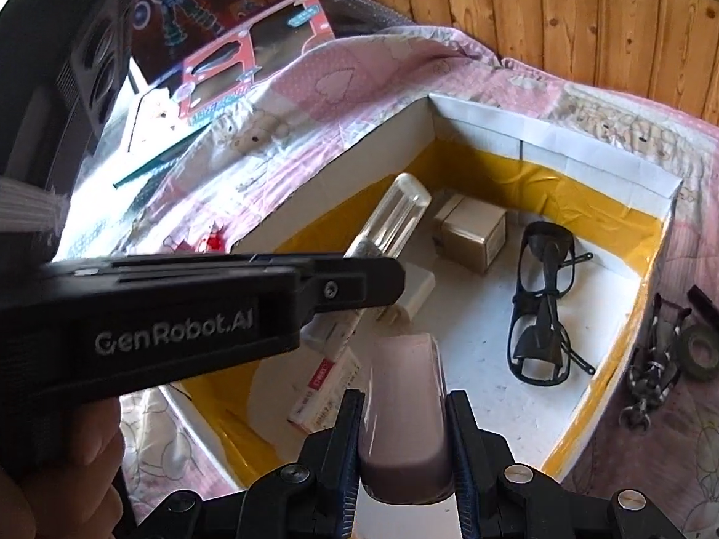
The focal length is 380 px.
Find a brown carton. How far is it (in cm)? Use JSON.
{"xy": [474, 234], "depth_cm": 29.7}
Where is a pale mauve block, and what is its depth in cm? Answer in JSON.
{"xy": [402, 412], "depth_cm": 10.1}
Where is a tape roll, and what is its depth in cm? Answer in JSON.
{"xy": [701, 351], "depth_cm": 24.4}
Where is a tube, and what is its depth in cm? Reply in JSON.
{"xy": [394, 216], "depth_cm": 15.3}
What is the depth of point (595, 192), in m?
0.258
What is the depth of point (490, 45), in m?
0.550
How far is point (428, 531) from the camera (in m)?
0.225
